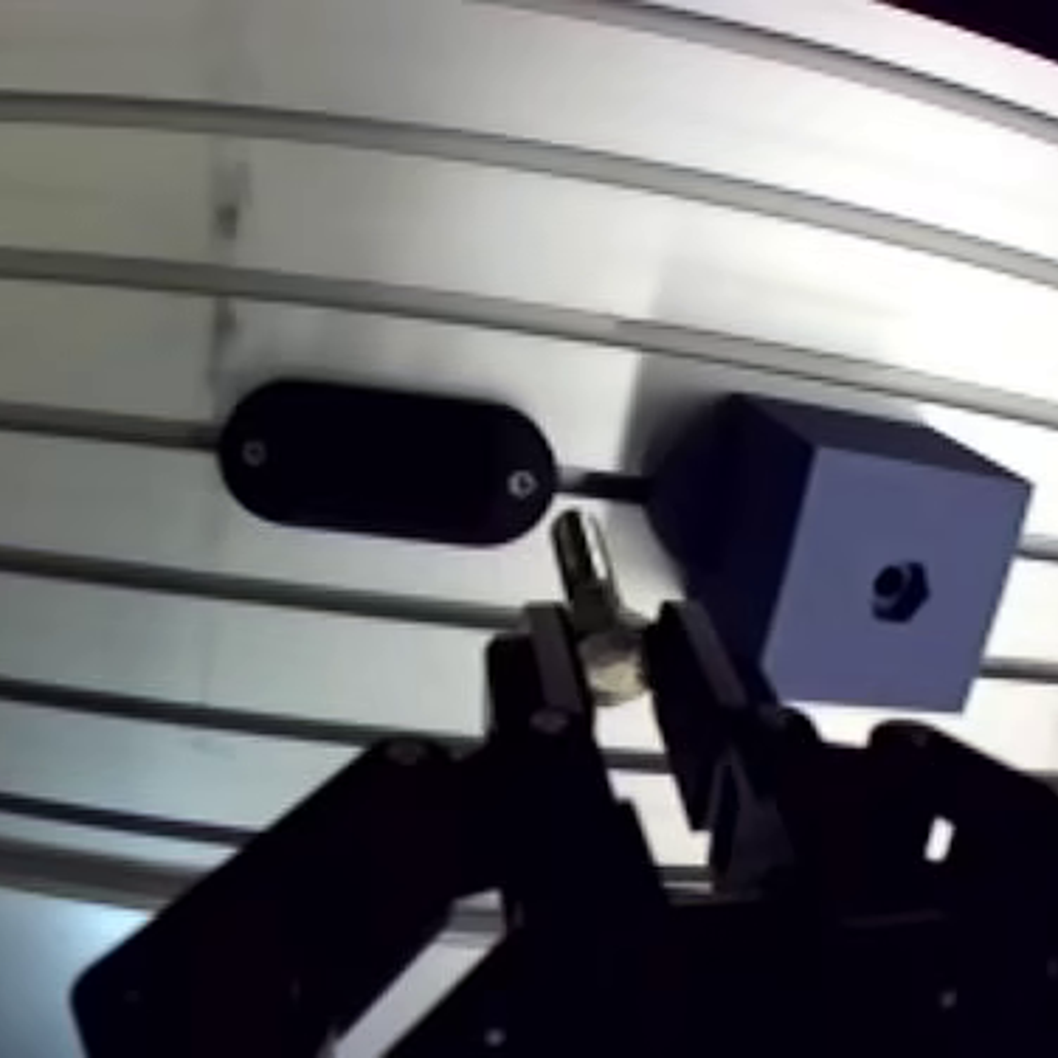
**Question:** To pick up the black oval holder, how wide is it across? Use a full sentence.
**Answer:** Width-wise, the black oval holder comes in at 5 centimetres.

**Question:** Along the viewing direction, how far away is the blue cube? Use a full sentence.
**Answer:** Along the camera's viewing axis, the blue cube is 28 centimetres out.

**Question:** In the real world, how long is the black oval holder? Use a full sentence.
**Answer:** The longest side of the black oval holder is approximately 11 centimetres.

